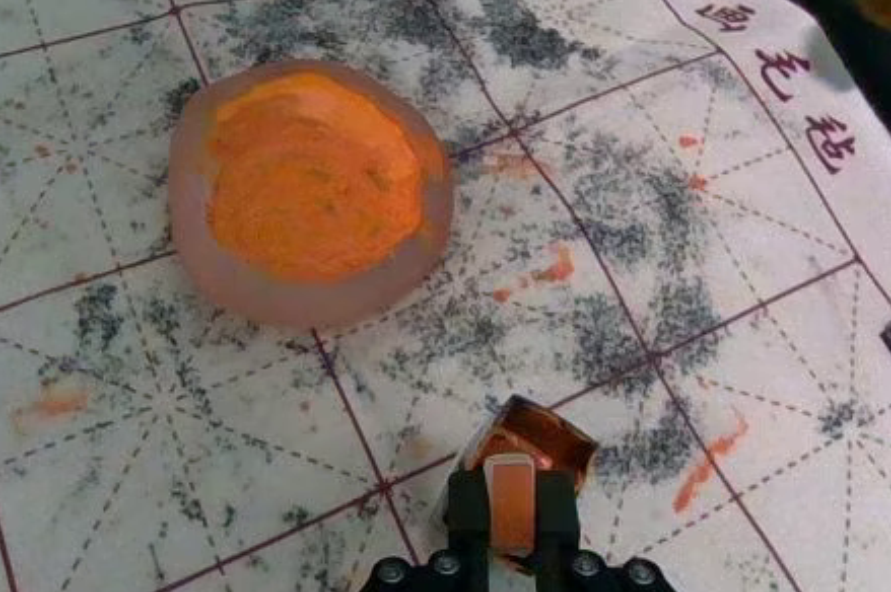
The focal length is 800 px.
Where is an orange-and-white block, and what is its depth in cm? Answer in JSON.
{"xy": [512, 501], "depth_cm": 15.2}
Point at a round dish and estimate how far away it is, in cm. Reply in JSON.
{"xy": [309, 303], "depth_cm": 24.7}
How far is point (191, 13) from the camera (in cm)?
30.8
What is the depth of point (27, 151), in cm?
26.9
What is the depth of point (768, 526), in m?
0.246
